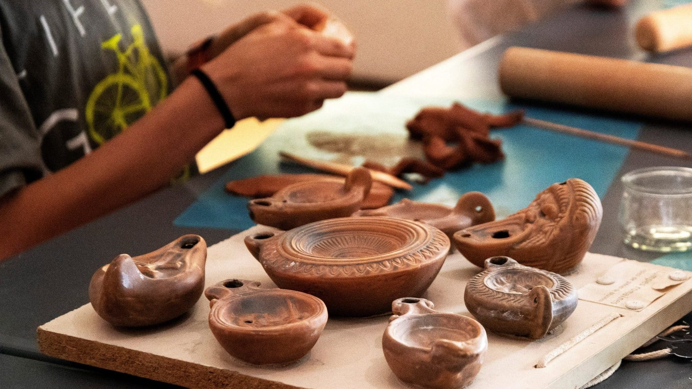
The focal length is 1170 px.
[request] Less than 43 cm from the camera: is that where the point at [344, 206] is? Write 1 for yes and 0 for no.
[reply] 0
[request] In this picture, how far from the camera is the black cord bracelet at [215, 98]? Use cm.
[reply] It's about 99.0 cm away.
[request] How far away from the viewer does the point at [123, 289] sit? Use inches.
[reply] 26.9 in or so.
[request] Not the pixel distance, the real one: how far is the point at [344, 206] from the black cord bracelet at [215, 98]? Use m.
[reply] 0.239 m or so.
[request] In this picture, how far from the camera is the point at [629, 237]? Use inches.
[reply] Roughly 32.5 in.
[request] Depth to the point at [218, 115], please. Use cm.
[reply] About 99.3 cm from the camera.
